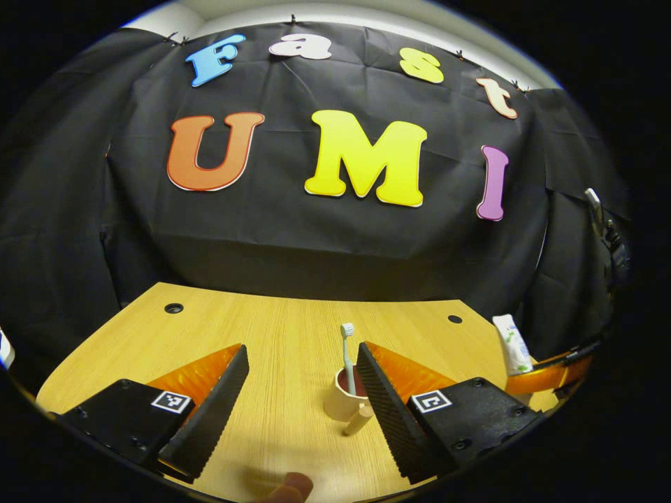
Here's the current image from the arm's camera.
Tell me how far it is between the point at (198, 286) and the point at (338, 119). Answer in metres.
0.716
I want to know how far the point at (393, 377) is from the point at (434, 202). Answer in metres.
0.671
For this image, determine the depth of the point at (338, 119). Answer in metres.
0.553
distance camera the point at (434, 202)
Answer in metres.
0.651
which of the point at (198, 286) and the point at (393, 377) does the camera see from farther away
point at (198, 286)
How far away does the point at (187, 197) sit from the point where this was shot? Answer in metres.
0.518
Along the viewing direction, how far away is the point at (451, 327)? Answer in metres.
0.585
